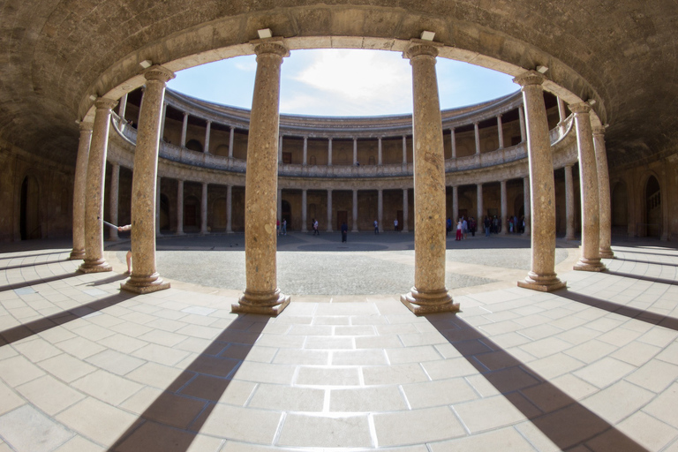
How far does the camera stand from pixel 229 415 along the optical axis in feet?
6.43

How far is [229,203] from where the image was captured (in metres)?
23.4

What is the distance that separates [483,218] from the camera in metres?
23.4

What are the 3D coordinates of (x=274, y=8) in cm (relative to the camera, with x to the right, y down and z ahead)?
(-105, -351, 457)

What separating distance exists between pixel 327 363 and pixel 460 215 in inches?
1084

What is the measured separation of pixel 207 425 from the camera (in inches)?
73.1

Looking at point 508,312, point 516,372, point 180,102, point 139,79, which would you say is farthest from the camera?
point 180,102

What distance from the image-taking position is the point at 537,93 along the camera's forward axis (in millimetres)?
5719

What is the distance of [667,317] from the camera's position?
12.3ft

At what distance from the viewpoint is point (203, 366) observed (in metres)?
2.60

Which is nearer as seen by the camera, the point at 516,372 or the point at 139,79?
the point at 516,372

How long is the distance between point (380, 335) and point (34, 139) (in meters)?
19.6

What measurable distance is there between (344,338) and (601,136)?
10935 millimetres

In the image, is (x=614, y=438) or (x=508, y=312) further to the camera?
(x=508, y=312)

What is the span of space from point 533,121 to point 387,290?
450cm

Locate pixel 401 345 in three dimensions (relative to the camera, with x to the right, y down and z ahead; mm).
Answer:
(668, 1284, 3043)

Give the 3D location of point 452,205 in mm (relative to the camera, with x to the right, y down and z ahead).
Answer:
(10616, -1941, 26531)

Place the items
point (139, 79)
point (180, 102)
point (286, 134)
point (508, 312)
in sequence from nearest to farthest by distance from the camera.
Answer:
point (508, 312), point (139, 79), point (180, 102), point (286, 134)

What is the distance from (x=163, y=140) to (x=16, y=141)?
8.05 meters

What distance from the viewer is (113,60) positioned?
5.93m

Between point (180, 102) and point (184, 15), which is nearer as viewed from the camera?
point (184, 15)

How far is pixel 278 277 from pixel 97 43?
6.08 meters

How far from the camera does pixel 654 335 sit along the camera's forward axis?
3.19 metres
